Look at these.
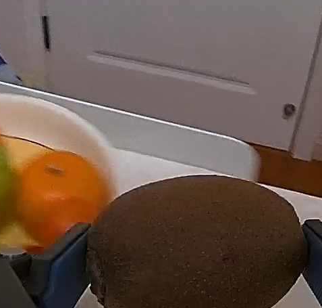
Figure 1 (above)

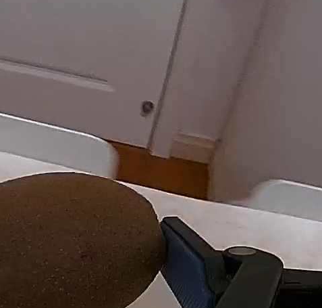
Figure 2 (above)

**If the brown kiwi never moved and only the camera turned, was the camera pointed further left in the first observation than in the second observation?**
Yes

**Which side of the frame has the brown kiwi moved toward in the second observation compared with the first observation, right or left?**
Left

